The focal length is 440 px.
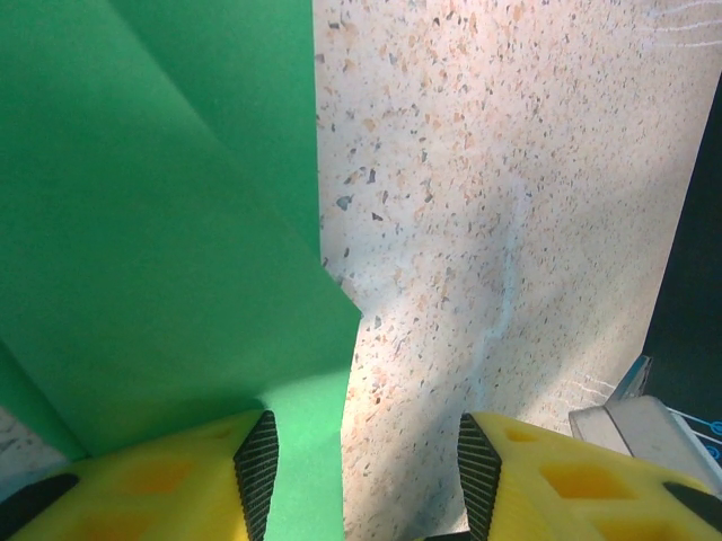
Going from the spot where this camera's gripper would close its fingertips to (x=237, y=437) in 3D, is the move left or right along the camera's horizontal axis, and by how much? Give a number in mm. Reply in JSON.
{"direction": "left", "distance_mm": 23}

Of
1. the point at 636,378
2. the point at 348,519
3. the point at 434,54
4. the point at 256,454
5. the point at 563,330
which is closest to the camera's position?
the point at 256,454

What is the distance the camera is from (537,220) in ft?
0.583

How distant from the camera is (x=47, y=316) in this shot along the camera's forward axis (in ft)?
0.191

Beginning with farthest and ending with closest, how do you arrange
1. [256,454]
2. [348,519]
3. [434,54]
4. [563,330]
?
1. [563,330]
2. [348,519]
3. [434,54]
4. [256,454]

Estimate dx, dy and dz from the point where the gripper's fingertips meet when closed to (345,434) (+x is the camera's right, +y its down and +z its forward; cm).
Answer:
(-0.5, 1.1, 2.7)

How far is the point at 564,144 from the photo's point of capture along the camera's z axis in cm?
17.9

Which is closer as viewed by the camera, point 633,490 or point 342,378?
point 633,490

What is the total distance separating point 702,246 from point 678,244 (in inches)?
0.87

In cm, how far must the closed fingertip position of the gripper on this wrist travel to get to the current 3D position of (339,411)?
2.0

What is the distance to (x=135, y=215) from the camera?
6.3 cm

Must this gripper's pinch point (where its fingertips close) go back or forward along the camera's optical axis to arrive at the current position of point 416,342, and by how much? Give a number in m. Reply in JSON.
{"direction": "forward", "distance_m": 0.041}

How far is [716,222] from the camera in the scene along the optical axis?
0.481m

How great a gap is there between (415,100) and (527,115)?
6.3 centimetres

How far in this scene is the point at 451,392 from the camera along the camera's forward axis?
6.34 inches

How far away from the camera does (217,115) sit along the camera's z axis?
0.069 metres

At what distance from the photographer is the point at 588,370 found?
12.57 inches

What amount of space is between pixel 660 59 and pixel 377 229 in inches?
9.71

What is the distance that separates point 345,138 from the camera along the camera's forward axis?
9.2cm

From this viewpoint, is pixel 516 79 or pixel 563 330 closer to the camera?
pixel 516 79

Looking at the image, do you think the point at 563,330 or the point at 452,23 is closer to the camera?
the point at 452,23

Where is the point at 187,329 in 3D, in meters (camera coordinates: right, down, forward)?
(-0.029, 0.010, 0.074)

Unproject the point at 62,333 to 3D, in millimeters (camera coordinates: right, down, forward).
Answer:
(-41, 9, 60)

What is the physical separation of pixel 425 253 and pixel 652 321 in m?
0.552

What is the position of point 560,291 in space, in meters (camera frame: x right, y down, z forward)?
(0.102, 0.011, 0.224)

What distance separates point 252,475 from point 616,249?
28.6 cm

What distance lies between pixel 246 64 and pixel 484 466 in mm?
79
